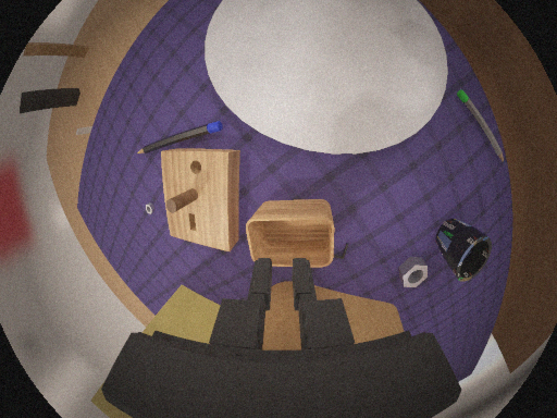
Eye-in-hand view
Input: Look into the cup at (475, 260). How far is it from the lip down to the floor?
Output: Approx. 4.9 centimetres.
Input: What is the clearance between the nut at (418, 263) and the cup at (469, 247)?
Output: Approx. 2.1 centimetres.
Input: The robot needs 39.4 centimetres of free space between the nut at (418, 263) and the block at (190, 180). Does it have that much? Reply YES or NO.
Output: NO.
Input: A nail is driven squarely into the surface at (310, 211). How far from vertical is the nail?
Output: Approx. 89 deg.
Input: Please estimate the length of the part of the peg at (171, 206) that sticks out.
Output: Approx. 3.3 centimetres.
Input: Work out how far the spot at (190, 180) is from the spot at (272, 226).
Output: Approx. 9.3 centimetres.
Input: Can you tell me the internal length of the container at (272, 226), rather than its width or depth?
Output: Approx. 6.5 centimetres.
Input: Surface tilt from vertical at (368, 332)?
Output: Approx. 0 deg.
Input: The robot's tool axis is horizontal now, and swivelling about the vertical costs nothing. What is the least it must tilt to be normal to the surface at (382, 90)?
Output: Approx. 72 deg.
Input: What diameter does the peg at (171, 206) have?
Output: Approx. 1.2 centimetres.
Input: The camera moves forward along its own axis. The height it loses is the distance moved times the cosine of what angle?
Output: Approx. 24 deg.
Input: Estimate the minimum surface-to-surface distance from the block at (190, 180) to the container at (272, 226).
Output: Approx. 2.3 centimetres.
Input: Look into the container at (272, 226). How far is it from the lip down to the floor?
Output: Approx. 4.0 centimetres.
